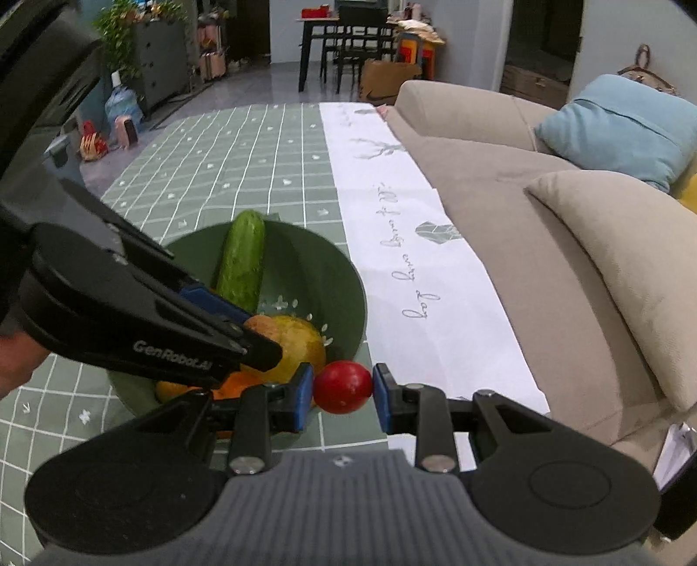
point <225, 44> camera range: 346 cm
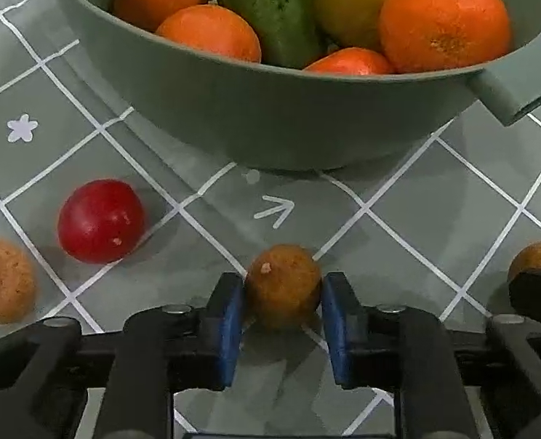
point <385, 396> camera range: 17 cm
